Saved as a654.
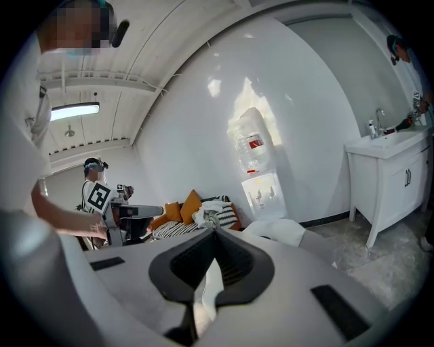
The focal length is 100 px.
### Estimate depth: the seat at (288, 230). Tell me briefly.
Approximately 0.57 m.

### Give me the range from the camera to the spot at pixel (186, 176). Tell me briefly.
It's 1.65 m away.

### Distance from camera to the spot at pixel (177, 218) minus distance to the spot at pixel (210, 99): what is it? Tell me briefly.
The spot at pixel (177, 218) is farther by 0.64 m.

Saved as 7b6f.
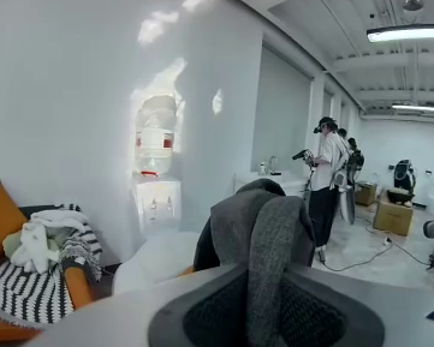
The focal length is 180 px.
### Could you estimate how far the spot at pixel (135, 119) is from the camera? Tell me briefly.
1.35 m, roughly.

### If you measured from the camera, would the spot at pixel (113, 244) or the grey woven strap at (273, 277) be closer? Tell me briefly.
The grey woven strap at (273, 277) is nearer.

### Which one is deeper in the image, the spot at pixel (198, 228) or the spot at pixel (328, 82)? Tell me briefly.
The spot at pixel (328, 82) is further away.

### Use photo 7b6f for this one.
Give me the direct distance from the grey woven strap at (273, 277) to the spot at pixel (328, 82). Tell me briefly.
Roughly 4.16 m.

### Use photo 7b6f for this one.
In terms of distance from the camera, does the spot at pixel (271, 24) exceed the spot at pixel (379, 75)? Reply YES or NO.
NO

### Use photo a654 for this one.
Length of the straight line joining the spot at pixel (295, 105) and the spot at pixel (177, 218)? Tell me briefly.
My estimate is 2.31 m.

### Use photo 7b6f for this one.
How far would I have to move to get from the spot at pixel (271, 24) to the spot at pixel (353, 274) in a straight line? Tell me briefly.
~3.10 m

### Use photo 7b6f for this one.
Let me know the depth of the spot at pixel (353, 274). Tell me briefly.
1.30 m.

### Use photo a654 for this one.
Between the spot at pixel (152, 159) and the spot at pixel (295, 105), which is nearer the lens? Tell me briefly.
The spot at pixel (295, 105) is closest.

